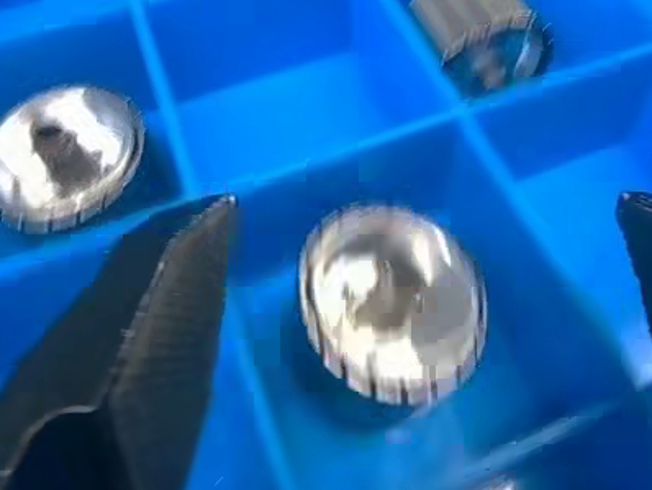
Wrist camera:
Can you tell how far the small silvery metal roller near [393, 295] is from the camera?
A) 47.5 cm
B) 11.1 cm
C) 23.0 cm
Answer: B
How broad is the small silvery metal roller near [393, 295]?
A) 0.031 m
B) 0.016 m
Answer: A
